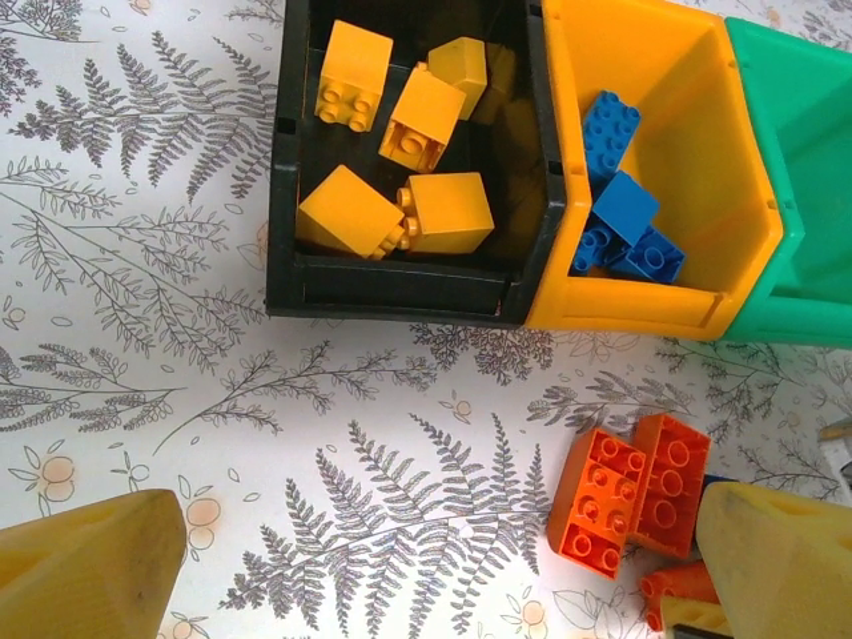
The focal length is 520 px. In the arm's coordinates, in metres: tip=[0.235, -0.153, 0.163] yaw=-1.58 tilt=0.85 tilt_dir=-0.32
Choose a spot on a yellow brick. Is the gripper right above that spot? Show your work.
Yellow brick: pixel (356, 63)
Going straight down, the gripper lands at: (328, 508)
Offset right in the picture ≈ -0.003 m
Offset up in the picture ≈ 0.213 m
Picture right, in the arm's axes = (cos(yaw), sin(yaw)) = (cos(-1.58), sin(-1.58)) = (-0.009, -1.000)
Picture up, in the arm's axes = (-sin(yaw), cos(yaw)) = (1.000, -0.009)
Move = offset right * picture right + offset up * picture up = -0.003 * (-0.009, -1.000) + 0.213 * (1.000, -0.009) = (0.213, 0.001) m
Goal = tip + move = (0.235, -0.153) + (0.213, 0.001) = (0.448, -0.152) m
Length of the move = sqrt(0.213^2 + 0.001^2) = 0.213 m
Lined up (within 0.02 m)? 0.213 >= 0.02, so no
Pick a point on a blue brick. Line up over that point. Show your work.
Blue brick: pixel (626, 207)
Going straight down, the gripper lands at: (328, 508)
Offset right in the picture ≈ 0.150 m
Offset up in the picture ≈ 0.155 m
Picture right, in the arm's axes = (cos(yaw), sin(yaw)) = (cos(-1.58), sin(-1.58)) = (-0.009, -1.000)
Picture up, in the arm's axes = (-sin(yaw), cos(yaw)) = (1.000, -0.009)
Move = offset right * picture right + offset up * picture up = 0.150 * (-0.009, -1.000) + 0.155 * (1.000, -0.009) = (0.154, -0.151) m
Goal = tip + move = (0.235, -0.153) + (0.154, -0.151) = (0.389, -0.304) m
Length of the move = sqrt(0.154^2 + (-0.151)^2) = 0.216 m
Lined up already (within 0.02 m)? 0.216 >= 0.02, so no
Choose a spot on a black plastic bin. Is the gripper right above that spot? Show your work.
Black plastic bin: pixel (486, 286)
Going straight down, the gripper lands at: (328, 508)
Offset right in the picture ≈ 0.060 m
Offset up in the picture ≈ 0.095 m
Picture right, in the arm's axes = (cos(yaw), sin(yaw)) = (cos(-1.58), sin(-1.58)) = (-0.009, -1.000)
Picture up, in the arm's axes = (-sin(yaw), cos(yaw)) = (1.000, -0.009)
Move = offset right * picture right + offset up * picture up = 0.060 * (-0.009, -1.000) + 0.095 * (1.000, -0.009) = (0.094, -0.061) m
Goal = tip + move = (0.235, -0.153) + (0.094, -0.061) = (0.329, -0.214) m
Length of the move = sqrt(0.094^2 + (-0.061)^2) = 0.112 m
Lined up (within 0.02 m)? 0.112 >= 0.02, so no
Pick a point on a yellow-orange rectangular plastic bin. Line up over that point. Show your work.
Yellow-orange rectangular plastic bin: pixel (660, 53)
Going straight down, the gripper lands at: (328, 508)
Offset right in the picture ≈ 0.173 m
Offset up in the picture ≈ 0.251 m
Picture right, in the arm's axes = (cos(yaw), sin(yaw)) = (cos(-1.58), sin(-1.58)) = (-0.009, -1.000)
Picture up, in the arm's axes = (-sin(yaw), cos(yaw)) = (1.000, -0.009)
Move = offset right * picture right + offset up * picture up = 0.173 * (-0.009, -1.000) + 0.251 * (1.000, -0.009) = (0.249, -0.175) m
Goal = tip + move = (0.235, -0.153) + (0.249, -0.175) = (0.484, -0.328) m
Length of the move = sqrt(0.249^2 + (-0.175)^2) = 0.304 m
Lined up already (within 0.02 m)? 0.304 >= 0.02, so no
